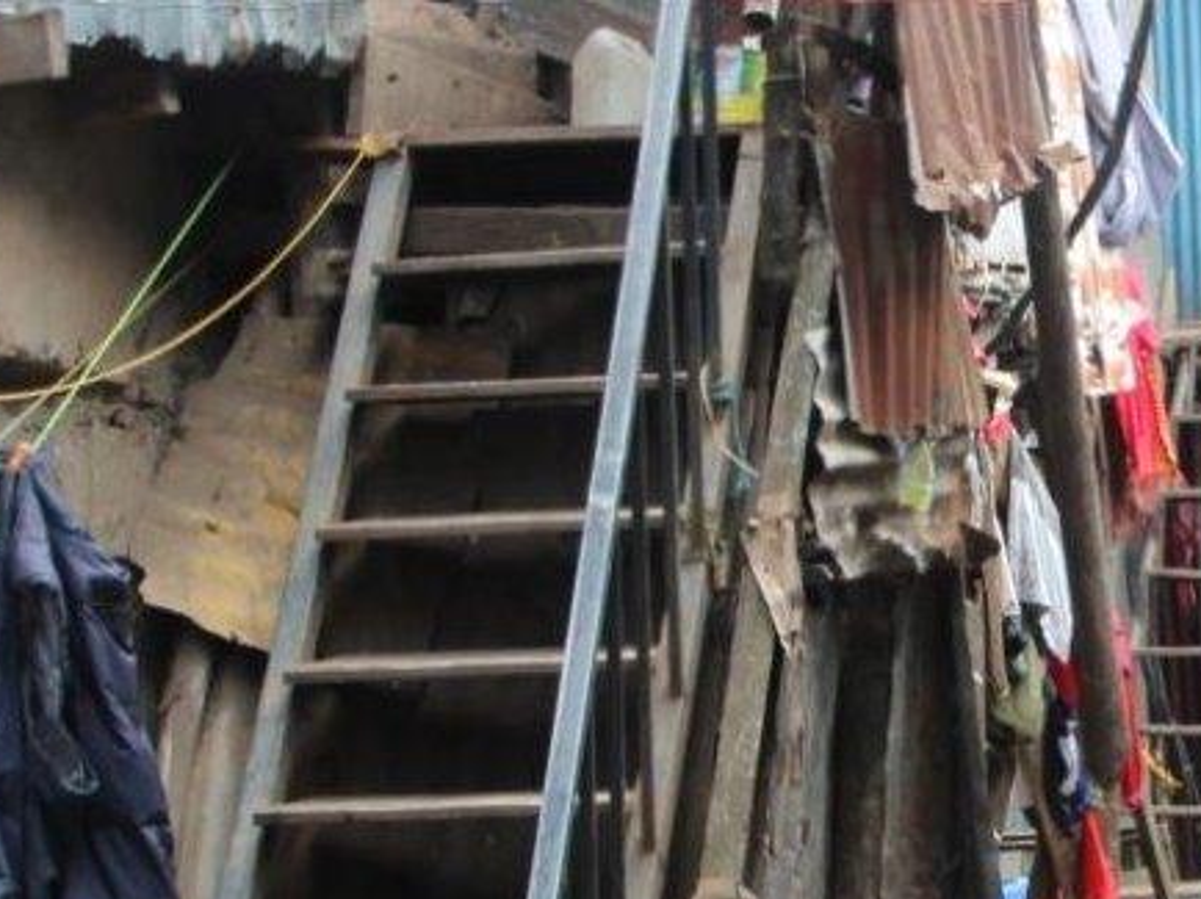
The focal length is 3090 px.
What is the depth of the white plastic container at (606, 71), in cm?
818.8
